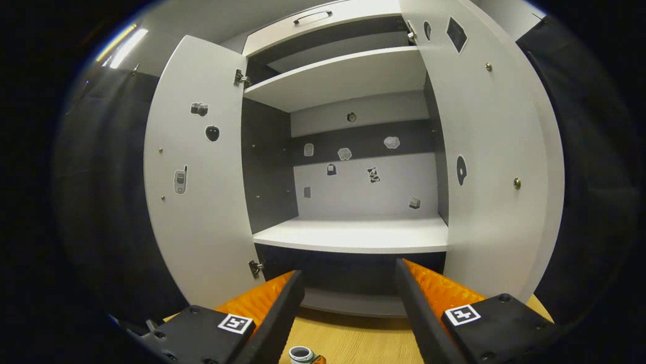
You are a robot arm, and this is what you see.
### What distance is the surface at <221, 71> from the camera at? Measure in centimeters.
39.0 cm

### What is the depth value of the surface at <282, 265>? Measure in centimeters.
59.9 cm

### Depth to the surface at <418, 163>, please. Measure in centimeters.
58.3 cm

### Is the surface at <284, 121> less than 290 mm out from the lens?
No

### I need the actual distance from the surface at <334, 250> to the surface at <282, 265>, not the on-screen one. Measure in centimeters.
28.7 cm

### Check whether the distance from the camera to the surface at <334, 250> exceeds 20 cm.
Yes

